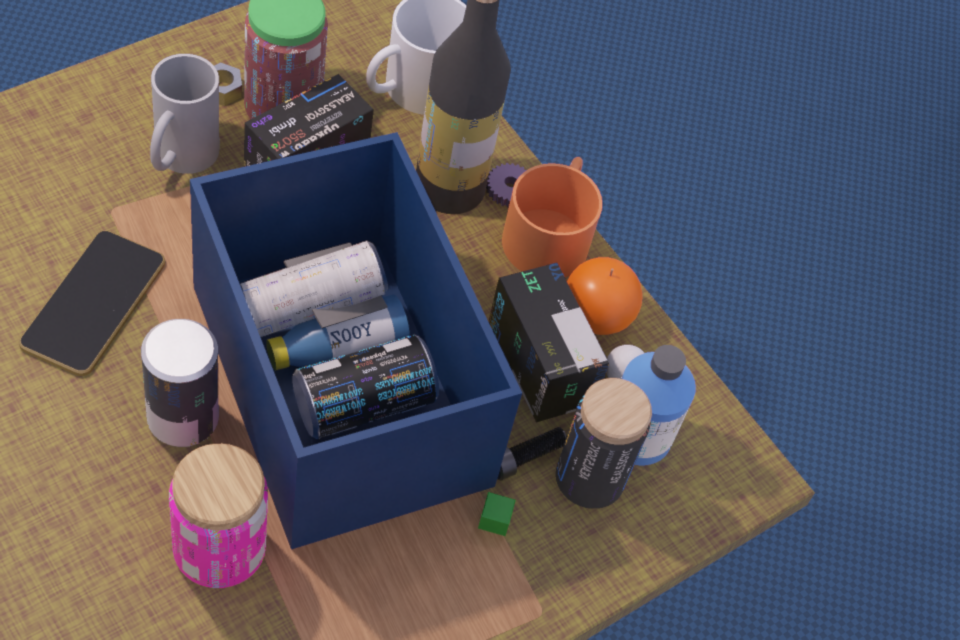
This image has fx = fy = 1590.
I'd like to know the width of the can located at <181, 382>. 0.06 m
